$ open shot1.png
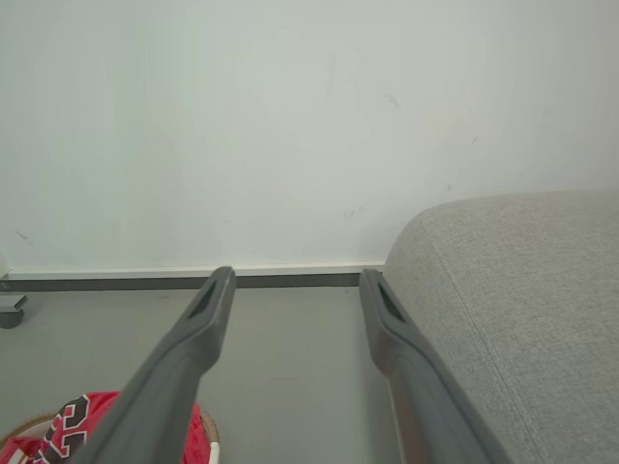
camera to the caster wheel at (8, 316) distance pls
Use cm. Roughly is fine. 72 centimeters
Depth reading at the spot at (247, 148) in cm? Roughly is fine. 64 centimeters
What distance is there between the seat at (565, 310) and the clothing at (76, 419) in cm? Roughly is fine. 54 centimeters
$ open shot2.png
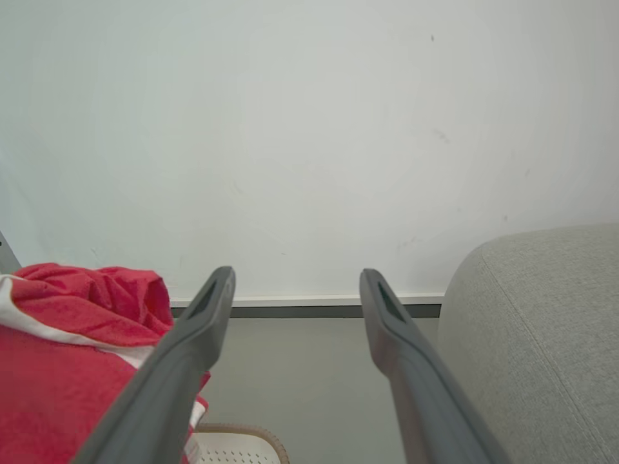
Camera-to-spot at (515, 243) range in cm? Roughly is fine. 41 centimeters
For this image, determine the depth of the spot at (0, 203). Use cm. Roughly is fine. 84 centimeters
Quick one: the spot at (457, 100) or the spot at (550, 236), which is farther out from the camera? The spot at (457, 100)
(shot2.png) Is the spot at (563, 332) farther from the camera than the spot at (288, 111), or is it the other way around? The spot at (288, 111)
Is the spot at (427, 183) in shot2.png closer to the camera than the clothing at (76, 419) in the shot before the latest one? No
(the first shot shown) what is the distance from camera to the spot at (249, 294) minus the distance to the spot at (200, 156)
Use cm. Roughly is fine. 15 centimeters
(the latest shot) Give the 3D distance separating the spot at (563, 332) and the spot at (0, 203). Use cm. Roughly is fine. 125 centimeters
